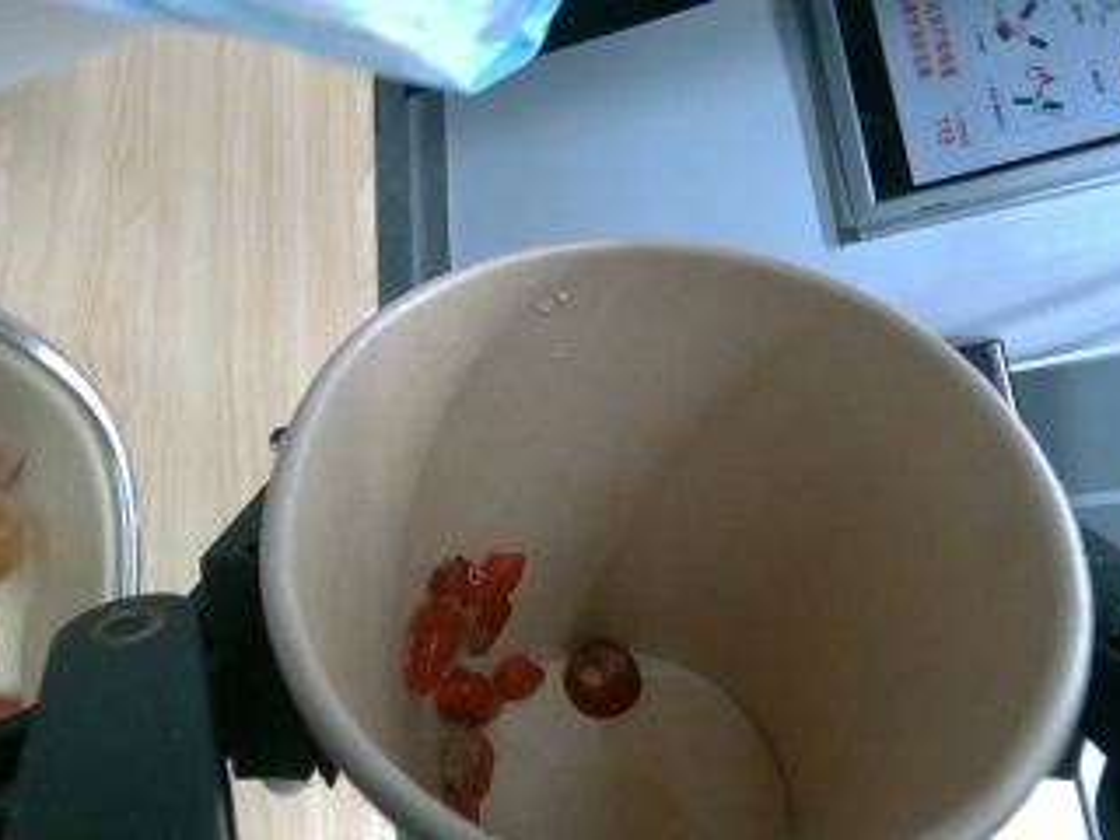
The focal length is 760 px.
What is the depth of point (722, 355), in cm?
10.5
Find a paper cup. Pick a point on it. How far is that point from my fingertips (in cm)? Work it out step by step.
Where the fingertips would meet: pixel (621, 477), depth ≈ 11.2 cm
Paper cup: pixel (680, 540), depth ≈ 13.0 cm
Forward = object depth - fingertip depth = 13.0 - 11.2 = 1.8 cm
Right of the fingertips ≈ 1.2 cm
Down from the fingertips ≈ 1.2 cm
Straight-line distance = √(forward² + right² + down²) = √(1.8² + 1.2² + 1.2²) = 2.5 cm
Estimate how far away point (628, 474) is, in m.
0.124
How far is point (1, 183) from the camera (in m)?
0.285
